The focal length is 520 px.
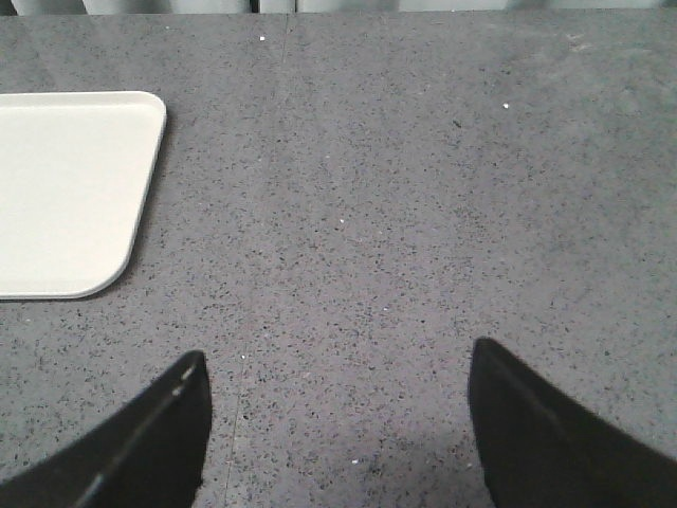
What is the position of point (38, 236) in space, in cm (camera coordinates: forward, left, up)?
(40.6, 22.9, 0.4)

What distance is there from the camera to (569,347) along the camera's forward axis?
343mm

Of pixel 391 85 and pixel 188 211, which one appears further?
pixel 391 85

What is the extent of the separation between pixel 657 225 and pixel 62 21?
0.631m

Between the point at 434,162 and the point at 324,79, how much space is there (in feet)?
0.498

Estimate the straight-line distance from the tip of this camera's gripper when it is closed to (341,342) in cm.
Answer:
23.4

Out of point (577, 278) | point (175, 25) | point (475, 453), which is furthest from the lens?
point (175, 25)

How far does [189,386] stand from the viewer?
97 millimetres

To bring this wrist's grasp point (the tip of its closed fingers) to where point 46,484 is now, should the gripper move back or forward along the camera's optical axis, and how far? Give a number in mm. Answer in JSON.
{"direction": "back", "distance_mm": 50}

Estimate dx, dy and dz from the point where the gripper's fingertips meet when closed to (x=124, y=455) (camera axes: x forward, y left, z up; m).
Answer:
(-0.043, 0.033, 0.002)

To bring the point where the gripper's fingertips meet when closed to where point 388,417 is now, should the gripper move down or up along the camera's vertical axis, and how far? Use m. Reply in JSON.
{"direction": "down", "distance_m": 0.075}

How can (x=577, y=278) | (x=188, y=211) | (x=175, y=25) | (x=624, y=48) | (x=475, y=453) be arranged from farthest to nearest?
(x=175, y=25) → (x=624, y=48) → (x=188, y=211) → (x=577, y=278) → (x=475, y=453)

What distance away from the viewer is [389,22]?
580 millimetres

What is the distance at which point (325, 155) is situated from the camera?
45.6 cm

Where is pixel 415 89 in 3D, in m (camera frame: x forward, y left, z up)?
(0.508, -0.078, 0.148)

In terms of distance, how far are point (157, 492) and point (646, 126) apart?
513 mm

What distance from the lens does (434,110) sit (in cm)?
48.9

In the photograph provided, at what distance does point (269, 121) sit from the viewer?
1.588 feet

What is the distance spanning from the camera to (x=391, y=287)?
0.373 metres

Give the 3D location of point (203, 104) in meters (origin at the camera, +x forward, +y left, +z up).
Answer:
(0.501, 0.126, 0.132)

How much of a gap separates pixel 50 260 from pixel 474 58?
43.3cm

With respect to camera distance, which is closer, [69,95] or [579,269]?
[579,269]

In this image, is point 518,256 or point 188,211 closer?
point 518,256

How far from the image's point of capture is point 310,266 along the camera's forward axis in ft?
1.264

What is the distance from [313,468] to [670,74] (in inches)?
19.58

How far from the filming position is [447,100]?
0.497 meters

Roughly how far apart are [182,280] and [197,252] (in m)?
0.026
